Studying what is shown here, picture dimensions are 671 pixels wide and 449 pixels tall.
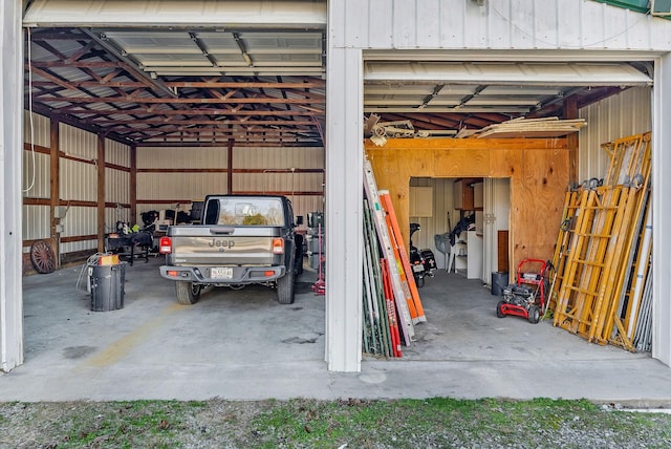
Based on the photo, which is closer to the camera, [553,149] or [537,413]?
[537,413]

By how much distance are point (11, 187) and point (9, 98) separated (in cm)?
79

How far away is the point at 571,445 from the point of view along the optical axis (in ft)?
7.64

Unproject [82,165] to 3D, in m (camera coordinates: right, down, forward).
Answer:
(-7.26, -1.70, 10.64)

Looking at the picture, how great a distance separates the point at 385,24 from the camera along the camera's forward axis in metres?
3.24

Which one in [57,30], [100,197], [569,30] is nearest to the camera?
[569,30]

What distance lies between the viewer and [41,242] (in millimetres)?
8867

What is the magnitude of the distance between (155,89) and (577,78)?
6983mm

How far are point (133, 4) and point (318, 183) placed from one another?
10.1 metres

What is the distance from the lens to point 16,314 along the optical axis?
3.34 meters

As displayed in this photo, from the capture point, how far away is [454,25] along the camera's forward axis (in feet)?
10.7

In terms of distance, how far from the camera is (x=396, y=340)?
3.74 m

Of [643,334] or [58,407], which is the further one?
[643,334]

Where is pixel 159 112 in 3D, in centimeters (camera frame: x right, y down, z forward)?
(-421, -268, 889)

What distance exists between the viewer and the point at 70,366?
3.42 metres

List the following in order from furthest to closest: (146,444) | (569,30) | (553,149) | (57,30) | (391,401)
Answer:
(553,149), (57,30), (569,30), (391,401), (146,444)

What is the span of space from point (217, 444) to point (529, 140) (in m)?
6.05

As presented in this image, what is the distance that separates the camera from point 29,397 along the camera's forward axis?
2859 millimetres

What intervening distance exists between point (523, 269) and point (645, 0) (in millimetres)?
3979

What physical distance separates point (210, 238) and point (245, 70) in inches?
101

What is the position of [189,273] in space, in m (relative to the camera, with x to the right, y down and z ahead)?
(-1.93, 0.64, 4.89)

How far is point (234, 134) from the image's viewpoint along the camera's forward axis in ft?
41.1

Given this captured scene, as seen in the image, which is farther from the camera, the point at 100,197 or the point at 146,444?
the point at 100,197
